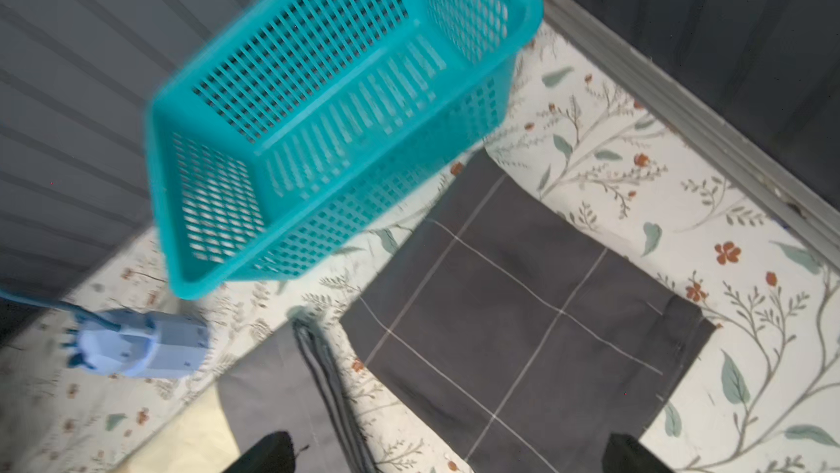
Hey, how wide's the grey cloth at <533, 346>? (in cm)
The grey cloth at <533, 346>: about 22.4 cm.
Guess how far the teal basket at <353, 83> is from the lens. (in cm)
42.3 cm, roughly.
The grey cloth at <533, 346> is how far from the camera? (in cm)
It's 26.2 cm away.
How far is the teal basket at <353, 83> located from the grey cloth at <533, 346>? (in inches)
14.7 in
